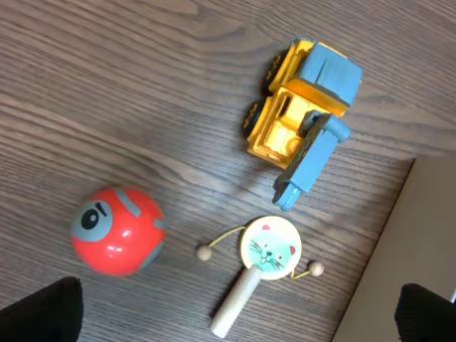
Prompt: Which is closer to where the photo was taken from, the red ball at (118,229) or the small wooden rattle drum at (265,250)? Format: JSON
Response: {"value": "red ball"}

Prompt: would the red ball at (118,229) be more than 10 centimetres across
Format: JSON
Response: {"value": false}

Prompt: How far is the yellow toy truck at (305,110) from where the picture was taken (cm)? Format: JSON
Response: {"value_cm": 21.7}

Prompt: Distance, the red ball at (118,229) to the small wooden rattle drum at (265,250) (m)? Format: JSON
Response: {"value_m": 0.117}

